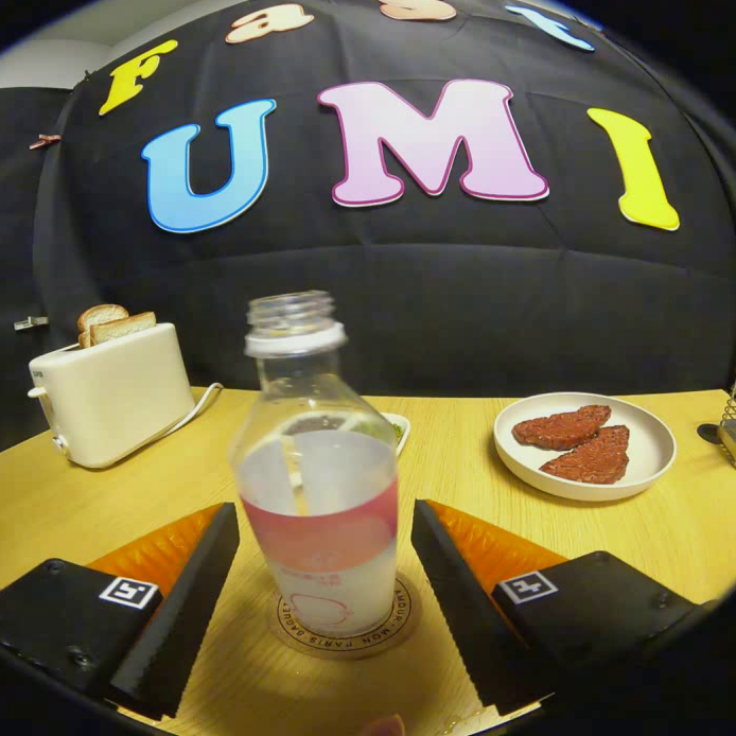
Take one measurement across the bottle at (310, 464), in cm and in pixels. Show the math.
Physical size ≈ 5.4 cm
Endpoints: (230, 464), (397, 464)
Size in the image = 397 - 230 = 167 px
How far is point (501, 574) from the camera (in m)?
0.078
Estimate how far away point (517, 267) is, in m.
0.437
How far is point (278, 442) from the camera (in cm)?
10.1
